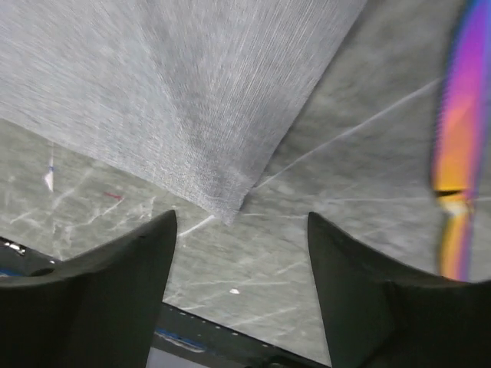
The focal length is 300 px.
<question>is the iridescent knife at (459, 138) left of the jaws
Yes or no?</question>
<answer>no</answer>
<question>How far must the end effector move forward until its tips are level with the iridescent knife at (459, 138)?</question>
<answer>0.030 m</answer>
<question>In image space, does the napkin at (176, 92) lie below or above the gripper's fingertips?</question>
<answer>above</answer>
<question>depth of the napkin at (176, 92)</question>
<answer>0.160 m</answer>
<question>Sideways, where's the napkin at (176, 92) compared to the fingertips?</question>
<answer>left: 0.035 m</answer>
